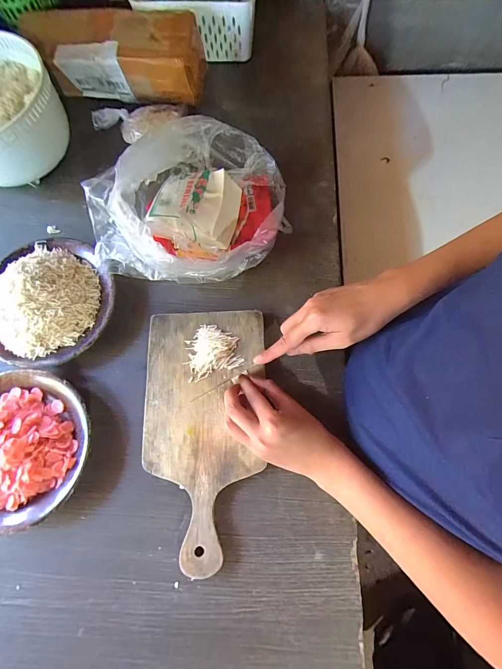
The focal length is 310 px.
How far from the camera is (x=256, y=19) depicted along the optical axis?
567mm

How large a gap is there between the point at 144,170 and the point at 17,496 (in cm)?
43.9

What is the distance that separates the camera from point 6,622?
1.197 feet

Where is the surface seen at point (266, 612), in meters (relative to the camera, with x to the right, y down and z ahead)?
(0.017, 0.320, 0.362)

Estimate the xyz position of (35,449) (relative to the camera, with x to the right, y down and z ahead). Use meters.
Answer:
(-0.259, 0.138, 0.378)

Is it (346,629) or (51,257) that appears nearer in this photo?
(346,629)

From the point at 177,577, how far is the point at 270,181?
0.547 meters

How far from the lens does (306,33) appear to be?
59.6 centimetres

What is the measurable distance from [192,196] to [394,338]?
31.1 centimetres

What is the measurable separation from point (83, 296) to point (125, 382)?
0.133 meters

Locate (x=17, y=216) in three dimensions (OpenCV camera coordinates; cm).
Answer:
(-37.1, -18.7, 50.0)

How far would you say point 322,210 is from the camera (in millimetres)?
492

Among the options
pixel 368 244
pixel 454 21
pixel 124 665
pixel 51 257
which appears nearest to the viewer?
pixel 124 665

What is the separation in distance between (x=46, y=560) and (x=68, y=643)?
9.1 cm

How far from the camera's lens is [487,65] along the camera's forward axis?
66.2cm

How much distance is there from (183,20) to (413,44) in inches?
19.52

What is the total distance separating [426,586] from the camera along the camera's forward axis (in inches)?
12.23

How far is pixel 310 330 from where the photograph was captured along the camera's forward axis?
360 millimetres

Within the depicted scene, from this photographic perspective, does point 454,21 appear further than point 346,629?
Yes

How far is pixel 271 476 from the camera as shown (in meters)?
0.399

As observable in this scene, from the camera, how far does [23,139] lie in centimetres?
42.7

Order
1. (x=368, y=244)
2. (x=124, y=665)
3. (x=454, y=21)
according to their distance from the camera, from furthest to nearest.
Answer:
(x=368, y=244)
(x=454, y=21)
(x=124, y=665)
